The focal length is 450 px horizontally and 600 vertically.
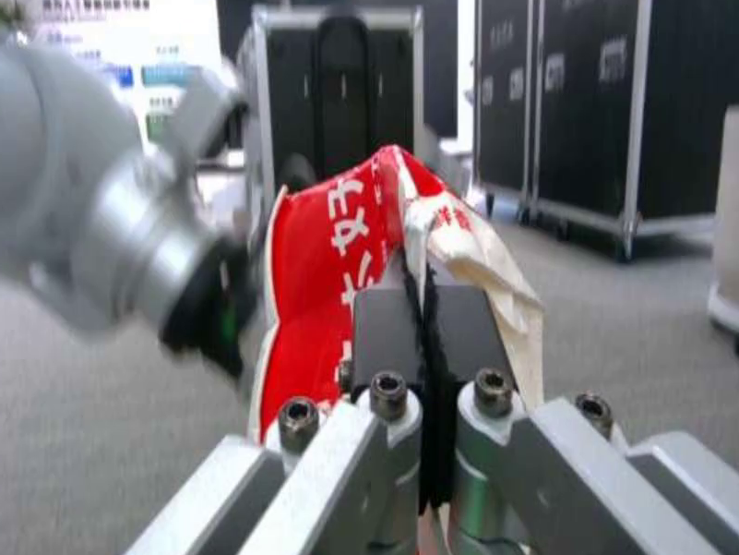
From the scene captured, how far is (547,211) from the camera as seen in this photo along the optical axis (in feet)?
7.481

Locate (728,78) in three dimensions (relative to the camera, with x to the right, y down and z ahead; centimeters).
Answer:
(140.4, -58.4, 172.1)

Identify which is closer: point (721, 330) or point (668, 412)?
point (668, 412)

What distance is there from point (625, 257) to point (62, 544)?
1.939 metres

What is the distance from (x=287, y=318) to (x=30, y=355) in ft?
5.504

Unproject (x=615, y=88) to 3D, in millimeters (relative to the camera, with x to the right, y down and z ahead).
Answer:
(990, -570, 1773)

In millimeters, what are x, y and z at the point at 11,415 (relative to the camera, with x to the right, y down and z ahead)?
(-903, 261, 1130)

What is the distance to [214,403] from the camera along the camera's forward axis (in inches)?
44.51

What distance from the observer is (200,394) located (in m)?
1.169

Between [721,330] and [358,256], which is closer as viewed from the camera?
[358,256]

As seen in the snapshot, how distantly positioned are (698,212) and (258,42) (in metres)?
1.801

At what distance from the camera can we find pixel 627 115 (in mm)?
1729

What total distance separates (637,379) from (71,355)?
1609mm

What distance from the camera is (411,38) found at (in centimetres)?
128.8

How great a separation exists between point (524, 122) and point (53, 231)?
2.497m

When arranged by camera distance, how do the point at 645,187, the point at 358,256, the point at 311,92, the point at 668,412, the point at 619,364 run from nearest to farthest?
the point at 358,256 → the point at 668,412 → the point at 619,364 → the point at 311,92 → the point at 645,187

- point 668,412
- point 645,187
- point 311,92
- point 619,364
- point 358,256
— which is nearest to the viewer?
point 358,256

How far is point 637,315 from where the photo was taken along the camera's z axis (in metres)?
1.306

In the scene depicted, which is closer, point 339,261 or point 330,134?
point 339,261

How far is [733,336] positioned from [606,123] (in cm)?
91.8

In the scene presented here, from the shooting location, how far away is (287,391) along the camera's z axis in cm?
14.6

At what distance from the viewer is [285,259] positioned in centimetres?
15.8

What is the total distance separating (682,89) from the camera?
1699 mm
